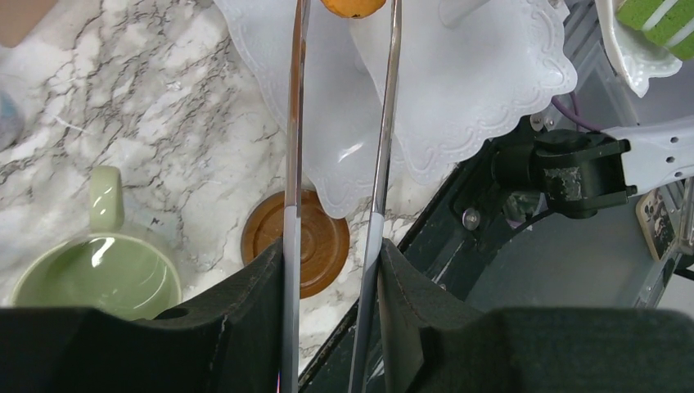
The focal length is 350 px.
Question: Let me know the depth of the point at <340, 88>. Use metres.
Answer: 0.360 metres

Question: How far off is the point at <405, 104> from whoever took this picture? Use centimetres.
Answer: 23.5 centimetres

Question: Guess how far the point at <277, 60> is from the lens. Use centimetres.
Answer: 32.5 centimetres

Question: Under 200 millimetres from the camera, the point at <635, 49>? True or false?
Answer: True

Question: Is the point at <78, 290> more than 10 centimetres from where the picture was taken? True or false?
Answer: True

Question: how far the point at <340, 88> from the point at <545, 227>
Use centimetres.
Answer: 38.6 centimetres

